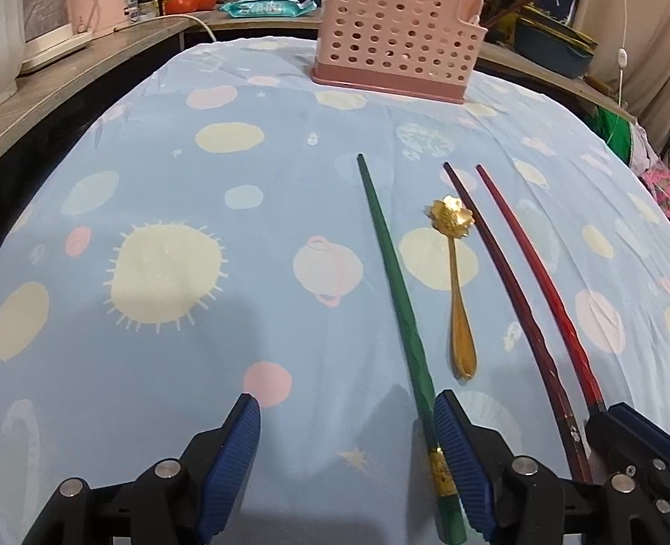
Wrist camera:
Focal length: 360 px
### How far back from the lens is point column 599, row 280? Answer in a sentence.
Looking through the camera, point column 599, row 280 is about 19.9 centimeters away.

### how far away is point column 499, row 486 from the camera in this shot
Answer in a sentence.
The distance between the lens and point column 499, row 486 is 6.5 centimeters.

### How far from the camera would you say point column 167, row 54 is? Answer in a sentence.
The estimated depth of point column 167, row 54 from the camera is 47.5 centimeters.

